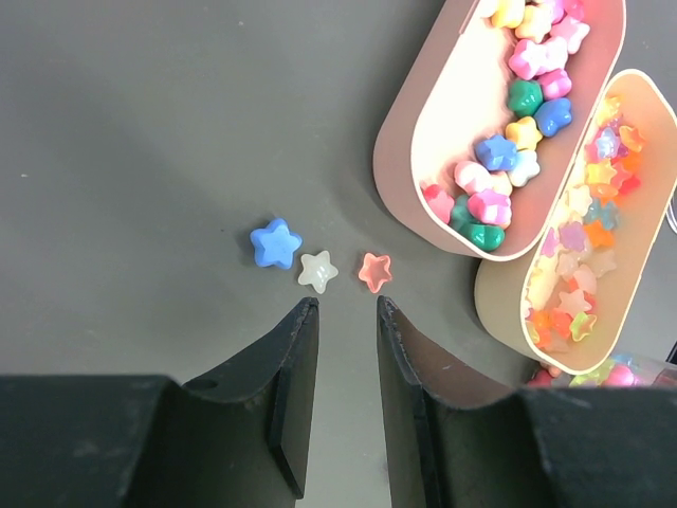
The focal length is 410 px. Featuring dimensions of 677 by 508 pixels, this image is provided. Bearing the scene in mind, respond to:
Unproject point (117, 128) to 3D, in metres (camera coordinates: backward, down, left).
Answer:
(-0.170, -0.052, 0.094)

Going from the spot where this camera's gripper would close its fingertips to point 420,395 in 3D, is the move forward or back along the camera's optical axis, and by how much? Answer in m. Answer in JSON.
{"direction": "back", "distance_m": 0.084}

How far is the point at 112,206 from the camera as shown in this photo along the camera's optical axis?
172 millimetres

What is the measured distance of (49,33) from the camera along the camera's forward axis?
0.516 ft

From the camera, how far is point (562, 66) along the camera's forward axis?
25.5cm

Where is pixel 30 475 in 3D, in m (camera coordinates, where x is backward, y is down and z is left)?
(-0.030, 0.016, 0.023)

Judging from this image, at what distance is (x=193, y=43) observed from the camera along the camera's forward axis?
0.589ft

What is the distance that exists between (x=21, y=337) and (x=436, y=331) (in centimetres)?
20.8

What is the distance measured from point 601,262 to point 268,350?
0.279 metres

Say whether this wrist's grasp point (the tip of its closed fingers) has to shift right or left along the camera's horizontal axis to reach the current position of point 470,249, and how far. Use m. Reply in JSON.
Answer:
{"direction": "right", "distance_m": 0.062}

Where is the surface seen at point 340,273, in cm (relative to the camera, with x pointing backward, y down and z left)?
(-22.2, 1.0, 0.2)

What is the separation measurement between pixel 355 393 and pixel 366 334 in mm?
34

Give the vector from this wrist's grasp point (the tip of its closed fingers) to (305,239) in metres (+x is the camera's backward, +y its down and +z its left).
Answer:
(-0.062, -0.027, 0.021)

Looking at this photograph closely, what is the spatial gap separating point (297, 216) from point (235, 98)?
2.44 inches

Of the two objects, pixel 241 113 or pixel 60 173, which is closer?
pixel 60 173

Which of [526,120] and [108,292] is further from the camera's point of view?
[526,120]

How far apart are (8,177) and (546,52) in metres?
0.283

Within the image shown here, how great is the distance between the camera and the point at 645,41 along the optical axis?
32.2 centimetres

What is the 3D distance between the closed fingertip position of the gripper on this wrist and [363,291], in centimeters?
8.1

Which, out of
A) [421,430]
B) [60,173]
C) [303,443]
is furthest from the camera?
[60,173]

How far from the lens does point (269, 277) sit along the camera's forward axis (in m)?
0.205

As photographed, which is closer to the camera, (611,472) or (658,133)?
(611,472)

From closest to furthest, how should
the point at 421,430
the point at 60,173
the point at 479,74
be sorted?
the point at 421,430, the point at 60,173, the point at 479,74

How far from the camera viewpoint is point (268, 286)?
0.672 ft

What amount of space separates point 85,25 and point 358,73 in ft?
0.402

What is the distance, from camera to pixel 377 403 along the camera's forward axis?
0.240 meters

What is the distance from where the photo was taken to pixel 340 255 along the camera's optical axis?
0.221 metres
